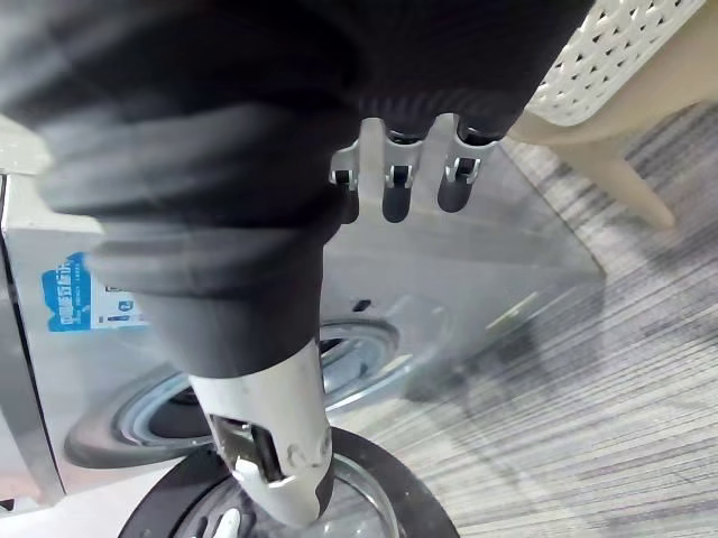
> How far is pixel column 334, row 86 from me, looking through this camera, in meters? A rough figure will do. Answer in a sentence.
In this image, the depth of pixel column 334, row 86 is roughly 0.05 meters.
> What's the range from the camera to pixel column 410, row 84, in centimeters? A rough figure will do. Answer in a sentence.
The estimated depth of pixel column 410, row 84 from the camera is 7 centimeters.
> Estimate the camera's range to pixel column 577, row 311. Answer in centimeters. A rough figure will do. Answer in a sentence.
In camera coordinates, pixel column 577, row 311 has a depth of 59 centimeters.
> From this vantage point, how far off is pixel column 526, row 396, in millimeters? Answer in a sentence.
From the lens, pixel column 526, row 396 is about 667 millimeters away.
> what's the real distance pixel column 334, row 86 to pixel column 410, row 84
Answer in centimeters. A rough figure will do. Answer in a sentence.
Going straight from pixel column 334, row 86 to pixel column 410, row 84 covers 2 centimeters.
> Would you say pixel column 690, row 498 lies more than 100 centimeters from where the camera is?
No
